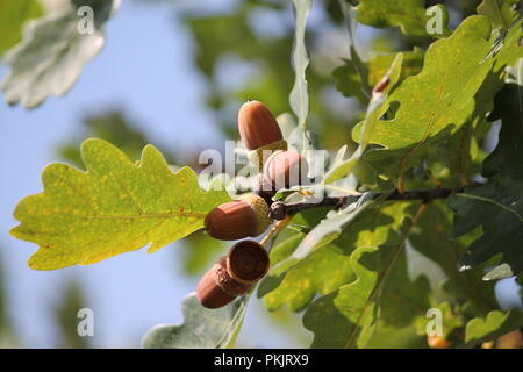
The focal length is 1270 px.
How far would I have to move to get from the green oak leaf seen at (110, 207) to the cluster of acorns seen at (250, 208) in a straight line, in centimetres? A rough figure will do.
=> 6 centimetres
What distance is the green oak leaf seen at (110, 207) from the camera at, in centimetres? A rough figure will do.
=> 52 centimetres
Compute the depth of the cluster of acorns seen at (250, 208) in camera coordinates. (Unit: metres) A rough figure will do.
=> 0.52 metres
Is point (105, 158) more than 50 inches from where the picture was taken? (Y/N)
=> N
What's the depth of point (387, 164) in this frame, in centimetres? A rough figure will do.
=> 56 centimetres
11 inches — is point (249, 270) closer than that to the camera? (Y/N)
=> N
